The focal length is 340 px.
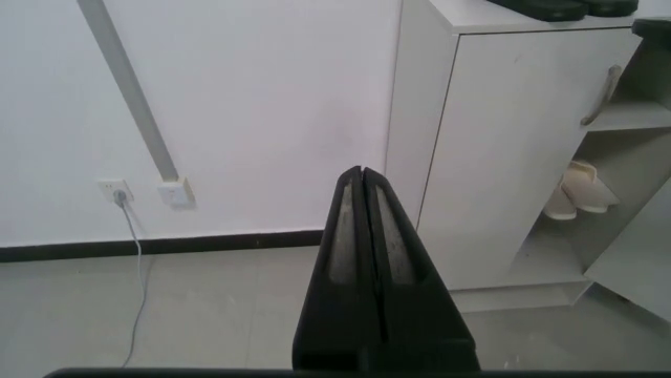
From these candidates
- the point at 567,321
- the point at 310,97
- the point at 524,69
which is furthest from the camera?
the point at 567,321

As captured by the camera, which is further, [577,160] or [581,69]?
[577,160]

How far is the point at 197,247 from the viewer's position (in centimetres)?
96.6

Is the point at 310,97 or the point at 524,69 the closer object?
the point at 524,69

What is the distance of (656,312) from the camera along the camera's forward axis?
28.66 inches

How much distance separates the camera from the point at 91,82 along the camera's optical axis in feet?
2.140

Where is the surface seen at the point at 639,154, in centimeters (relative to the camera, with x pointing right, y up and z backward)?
(57.4, 6.9, -63.8)

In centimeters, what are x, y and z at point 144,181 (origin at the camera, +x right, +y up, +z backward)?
(-45.3, 2.6, -81.4)

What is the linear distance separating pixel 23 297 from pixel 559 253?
1376mm

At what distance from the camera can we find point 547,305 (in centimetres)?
88.5

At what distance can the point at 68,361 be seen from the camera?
2.552ft

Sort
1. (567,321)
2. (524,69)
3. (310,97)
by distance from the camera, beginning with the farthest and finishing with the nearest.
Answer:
(567,321) → (310,97) → (524,69)

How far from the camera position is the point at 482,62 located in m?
0.410

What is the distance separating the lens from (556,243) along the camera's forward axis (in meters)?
0.851

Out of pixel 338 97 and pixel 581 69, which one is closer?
pixel 581 69

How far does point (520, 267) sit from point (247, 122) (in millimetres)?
713

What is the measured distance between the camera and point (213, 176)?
0.819 metres

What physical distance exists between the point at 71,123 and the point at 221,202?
1.152ft

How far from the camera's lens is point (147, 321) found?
851 millimetres

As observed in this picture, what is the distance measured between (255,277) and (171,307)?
8.69 inches

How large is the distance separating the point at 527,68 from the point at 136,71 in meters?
0.660

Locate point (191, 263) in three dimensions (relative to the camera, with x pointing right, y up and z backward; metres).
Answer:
(-0.402, -0.200, -0.961)

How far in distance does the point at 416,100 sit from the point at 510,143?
0.498 ft
